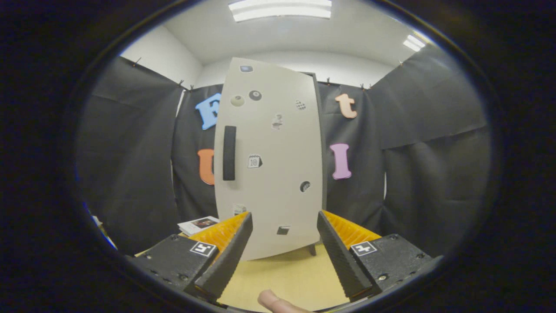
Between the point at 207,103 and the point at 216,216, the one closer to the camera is the point at 216,216.
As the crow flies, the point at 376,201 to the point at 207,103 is 176.7 cm.
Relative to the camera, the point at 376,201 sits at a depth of 94.1 cm.
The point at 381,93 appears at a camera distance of 84.3 cm.
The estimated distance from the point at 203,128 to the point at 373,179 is 147.2 cm.
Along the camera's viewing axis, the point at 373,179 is 96.9 cm out.
